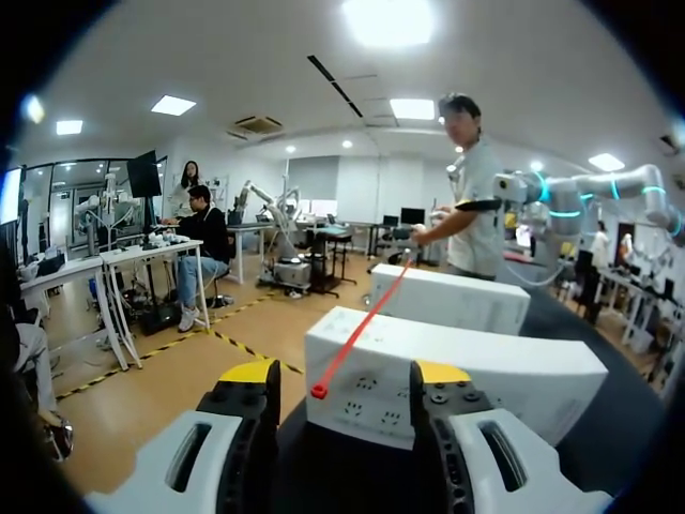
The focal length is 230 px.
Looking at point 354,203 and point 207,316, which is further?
point 354,203

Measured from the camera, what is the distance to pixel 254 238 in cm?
516.6

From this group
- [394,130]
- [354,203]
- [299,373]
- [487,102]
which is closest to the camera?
[299,373]

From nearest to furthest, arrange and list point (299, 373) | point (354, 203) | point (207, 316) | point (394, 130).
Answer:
point (299, 373) → point (207, 316) → point (394, 130) → point (354, 203)

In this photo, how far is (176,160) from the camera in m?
3.13

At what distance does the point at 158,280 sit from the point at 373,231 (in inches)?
174.08

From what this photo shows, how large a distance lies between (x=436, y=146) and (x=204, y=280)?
4568mm

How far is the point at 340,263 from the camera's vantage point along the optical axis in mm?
4008

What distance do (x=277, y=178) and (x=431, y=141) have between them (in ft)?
13.26

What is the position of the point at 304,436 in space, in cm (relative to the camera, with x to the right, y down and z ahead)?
(-4.2, 16.5, 17.0)

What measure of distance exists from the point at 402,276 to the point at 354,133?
13.668ft

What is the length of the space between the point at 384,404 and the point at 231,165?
5.46m

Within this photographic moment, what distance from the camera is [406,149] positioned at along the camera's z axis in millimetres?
4381

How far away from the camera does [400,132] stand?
3488mm

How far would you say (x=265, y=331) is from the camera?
5.749ft

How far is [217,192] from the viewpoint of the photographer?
4110 mm

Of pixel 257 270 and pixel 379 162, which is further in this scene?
pixel 379 162

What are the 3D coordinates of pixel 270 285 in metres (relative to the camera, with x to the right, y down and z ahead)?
(-1.025, 0.273, 2.877)

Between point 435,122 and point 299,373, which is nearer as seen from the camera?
point 299,373

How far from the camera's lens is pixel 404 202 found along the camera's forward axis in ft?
16.35

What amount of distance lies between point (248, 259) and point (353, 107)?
335.3cm

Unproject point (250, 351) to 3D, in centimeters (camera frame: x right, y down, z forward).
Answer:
(-69.6, 62.7, 144.5)

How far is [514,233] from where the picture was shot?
436.5 cm
